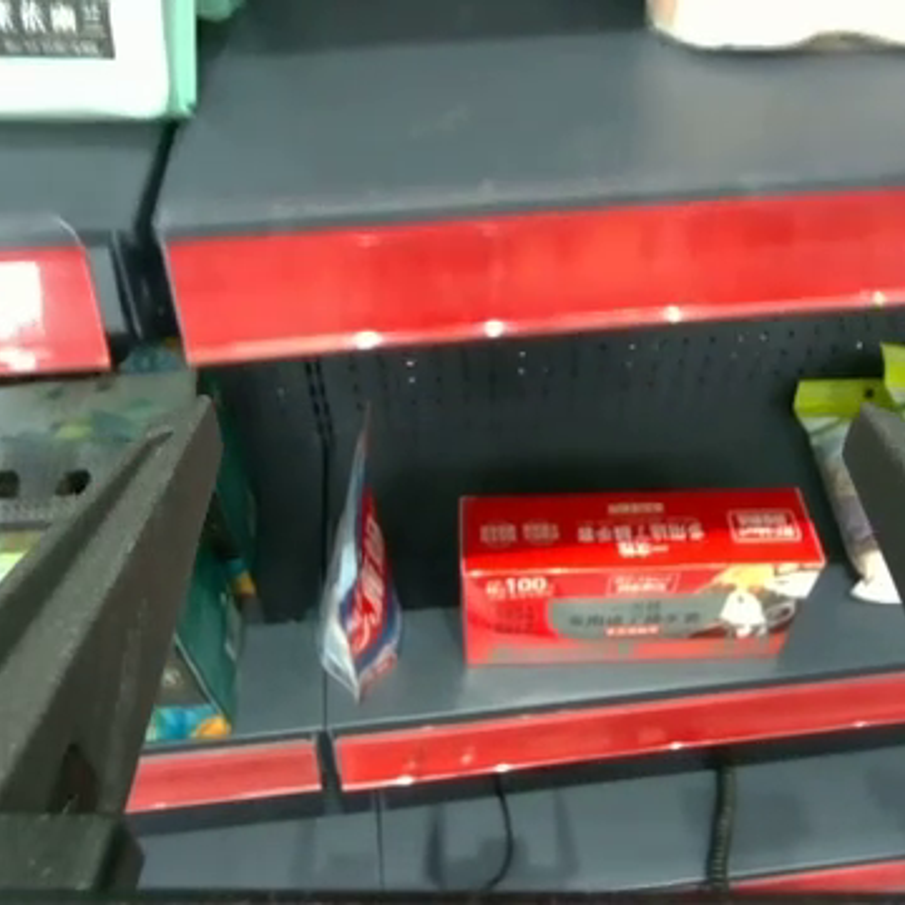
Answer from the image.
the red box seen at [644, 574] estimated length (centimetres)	23.7
